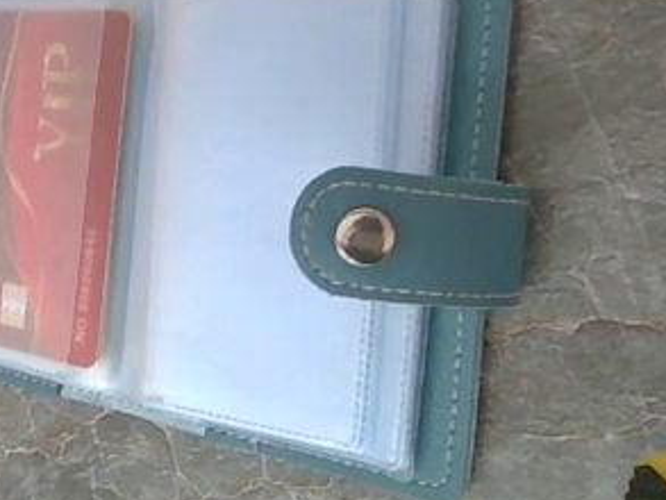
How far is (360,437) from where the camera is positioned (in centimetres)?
18.1

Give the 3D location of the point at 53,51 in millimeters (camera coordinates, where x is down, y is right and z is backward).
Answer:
(-49, -69, -210)

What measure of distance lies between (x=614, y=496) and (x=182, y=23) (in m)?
0.127

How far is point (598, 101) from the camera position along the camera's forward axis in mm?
169

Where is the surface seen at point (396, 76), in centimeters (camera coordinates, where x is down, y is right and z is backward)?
(-3.4, 1.2, -17.3)

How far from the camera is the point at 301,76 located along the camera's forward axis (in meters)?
0.181

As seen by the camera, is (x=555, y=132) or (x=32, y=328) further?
(x=32, y=328)

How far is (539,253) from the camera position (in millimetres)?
175

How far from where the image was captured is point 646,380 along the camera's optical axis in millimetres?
169

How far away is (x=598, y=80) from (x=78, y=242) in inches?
4.72

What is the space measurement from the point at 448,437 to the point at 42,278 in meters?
0.103

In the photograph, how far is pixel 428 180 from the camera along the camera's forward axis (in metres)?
0.153

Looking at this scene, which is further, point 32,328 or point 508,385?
point 32,328

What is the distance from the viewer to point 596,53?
0.554 feet

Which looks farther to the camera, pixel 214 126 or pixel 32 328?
pixel 32 328

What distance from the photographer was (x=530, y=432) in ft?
0.581

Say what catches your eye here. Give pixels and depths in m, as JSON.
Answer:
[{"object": "card holder", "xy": [246, 194], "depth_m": 0.188}]
